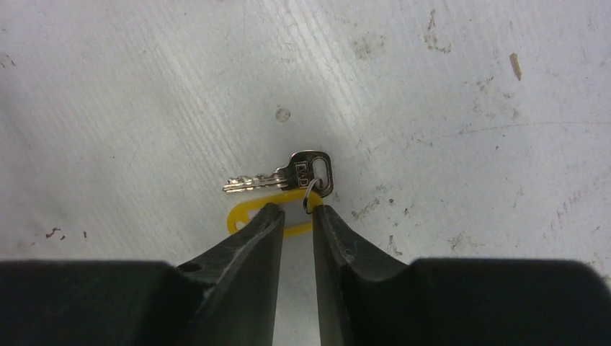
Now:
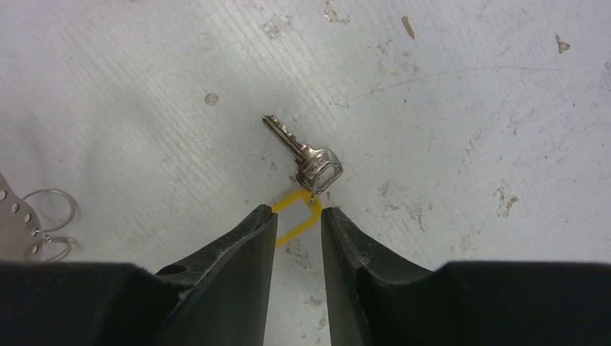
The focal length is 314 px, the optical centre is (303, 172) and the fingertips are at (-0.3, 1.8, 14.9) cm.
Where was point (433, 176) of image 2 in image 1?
[513, 236]
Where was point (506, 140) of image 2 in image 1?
[609, 209]
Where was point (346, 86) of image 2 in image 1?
[433, 121]
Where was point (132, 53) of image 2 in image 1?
[208, 55]
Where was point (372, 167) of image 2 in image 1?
[445, 216]
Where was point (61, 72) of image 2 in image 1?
[131, 65]
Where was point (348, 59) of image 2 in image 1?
[441, 92]
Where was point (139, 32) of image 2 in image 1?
[219, 33]
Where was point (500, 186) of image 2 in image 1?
[591, 260]
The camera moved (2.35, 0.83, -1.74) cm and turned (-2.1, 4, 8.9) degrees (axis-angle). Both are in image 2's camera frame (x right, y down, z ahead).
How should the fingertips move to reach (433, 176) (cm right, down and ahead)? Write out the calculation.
Match in image 1: (513, 236)
Lens distortion: small
Corrected for the turn = (513, 236) rotated by (2.1, -4, -8.9) degrees = (488, 192)
Shift in x = 488 - 433 = 55 px
Pixels from centre = 488 - 303 = 185 px
Depth = (focal length × move right - pixels from centre × move ahead) / shift = (314 × 2.35 - 185 × (-1.74)) / 55 = (737.9 - (-321.9)) / 55 = 1059.8 / 55 = 19.3 cm
Right of the camera = (x - centre x) × depth / focal length = (433 - 303) × 19.3 / 314 = 8.0 cm
Down from the camera = (y - centre y) × depth / focal length = (176 - 172) × 19.3 / 314 = 0.2 cm
From the fingertips = (right, down, depth) - fingertips = (8.0, 0.2, 19.3) - (-0.3, 1.8, 14.9) = (8.3, -1.6, 4.4) cm
Between the fingers? no
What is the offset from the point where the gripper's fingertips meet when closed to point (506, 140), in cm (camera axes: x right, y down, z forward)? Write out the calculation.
Match in image 1: (609, 209)
Lens distortion: small
Corrected for the turn = (609, 209) rotated by (2.1, -4, -8.9) degrees = (570, 152)
Shift in x = 570 - 506 = 64 px
Pixels from centre = 570 - 303 = 267 px
Depth = (focal length × move right - pixels from centre × move ahead) / shift = (314 × 2.35 - 267 × (-1.74)) / 64 = (737.9 - (-464.58)) / 64 = 1202.48 / 64 = 18.8 cm
Right of the camera ≈ 12.4 cm
Down from the camera ≈ -1.9 cm
From the fingertips = (right, down, depth) - fingertips = (12.4, -1.9, 18.8) - (-0.3, 1.8, 14.9) = (12.7, -3.7, 3.9) cm
Between the fingers? no
